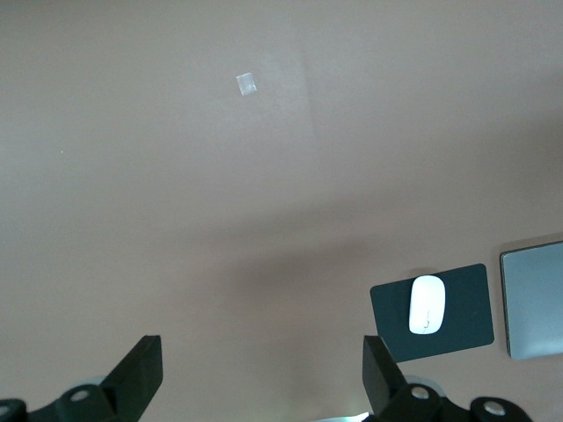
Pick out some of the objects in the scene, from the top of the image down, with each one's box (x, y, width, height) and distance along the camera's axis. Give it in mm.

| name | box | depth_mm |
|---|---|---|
| clear tape piece | [237, 73, 20, 23] | 533 |
| gray laptop | [501, 242, 62, 118] | 590 |
| black mouse pad | [370, 264, 124, 98] | 614 |
| white computer mouse | [409, 275, 36, 59] | 587 |

